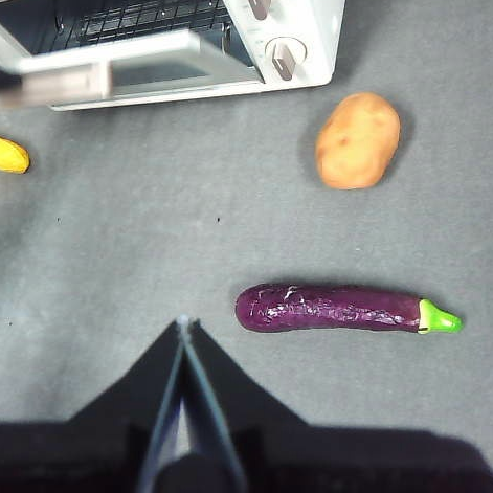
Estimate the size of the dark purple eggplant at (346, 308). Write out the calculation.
Physical size ≈ 15.8 cm
Opposite edges: (235, 307), (441, 309)
Apparent size = √((441 − 235)² + (309 − 307)²) = 206 px
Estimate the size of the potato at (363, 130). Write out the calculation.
Physical size ≈ 8.7 cm
Opposite edges: (333, 187), (381, 97)
Apparent size = √((381 − 333)² + (187 − 97)²) = 102 px
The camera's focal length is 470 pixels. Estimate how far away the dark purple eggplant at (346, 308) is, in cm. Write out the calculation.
Depth = focal length × physical size / apparent size = 470 × 15.8 / 206 = 36.0 cm
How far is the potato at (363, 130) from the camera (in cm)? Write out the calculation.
Depth = focal length × physical size / apparent size = 470 × 8.7 / 102 = 40.1 cm
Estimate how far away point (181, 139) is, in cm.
54.9
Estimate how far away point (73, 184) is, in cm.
59.7
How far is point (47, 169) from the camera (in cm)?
62.9
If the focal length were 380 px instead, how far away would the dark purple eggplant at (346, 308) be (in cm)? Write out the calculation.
Depth = focal length × physical size / apparent size = 380 × 15.8 / 206 = 29.1 cm
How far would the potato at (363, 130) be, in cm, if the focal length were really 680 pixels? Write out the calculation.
Depth = focal length × physical size / apparent size = 680 × 8.7 / 102 = 58.0 cm
